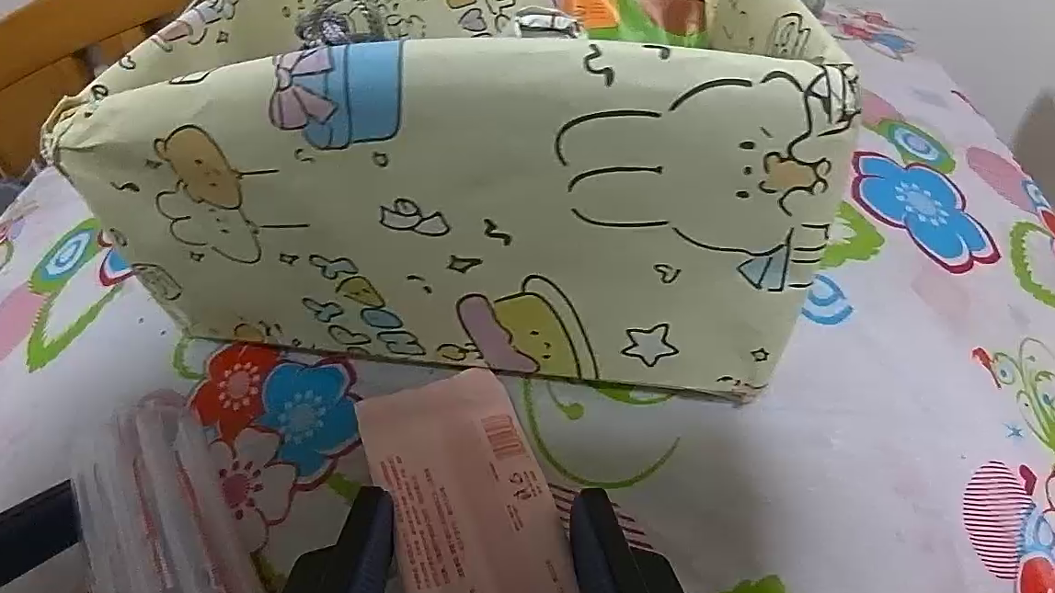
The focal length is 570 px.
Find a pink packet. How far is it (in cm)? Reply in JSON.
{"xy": [487, 560], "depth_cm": 11.6}
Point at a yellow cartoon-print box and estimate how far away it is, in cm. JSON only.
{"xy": [468, 192], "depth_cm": 10.6}
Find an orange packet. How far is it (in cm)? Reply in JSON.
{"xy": [592, 8], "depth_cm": 16.8}
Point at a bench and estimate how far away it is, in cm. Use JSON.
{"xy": [808, 514], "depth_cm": 12.5}
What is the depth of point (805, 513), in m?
0.13
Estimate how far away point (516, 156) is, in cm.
9.7
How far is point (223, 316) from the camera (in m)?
0.17
